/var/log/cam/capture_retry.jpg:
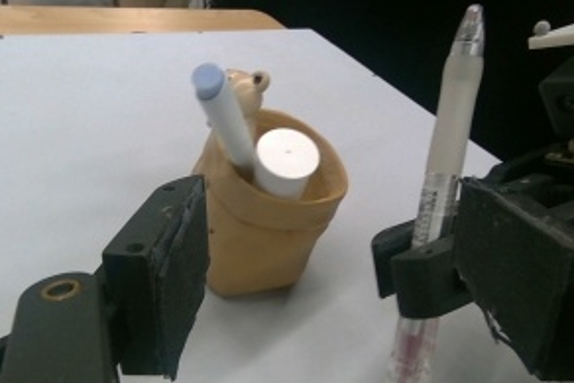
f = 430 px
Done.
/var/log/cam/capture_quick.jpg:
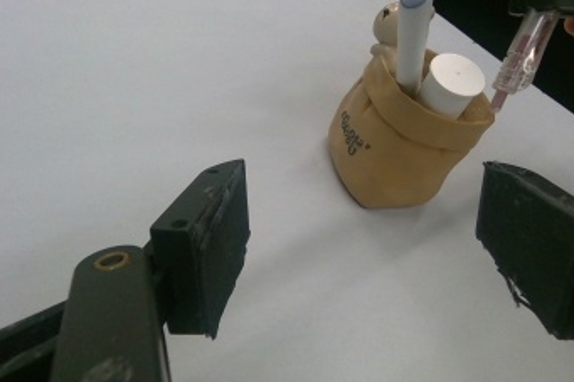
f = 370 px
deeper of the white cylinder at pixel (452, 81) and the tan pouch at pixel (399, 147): The tan pouch
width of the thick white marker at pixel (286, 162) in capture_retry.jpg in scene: 2.4cm
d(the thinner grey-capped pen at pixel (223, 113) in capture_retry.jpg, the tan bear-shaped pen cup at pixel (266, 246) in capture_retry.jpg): 7.5cm
